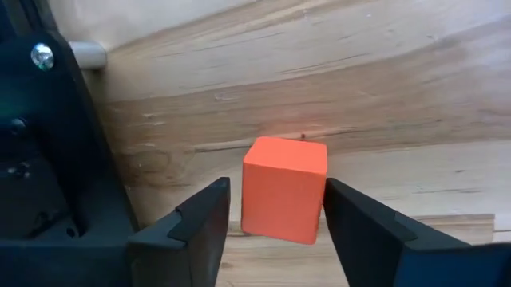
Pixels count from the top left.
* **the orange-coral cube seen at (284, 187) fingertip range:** 1.5 centimeters
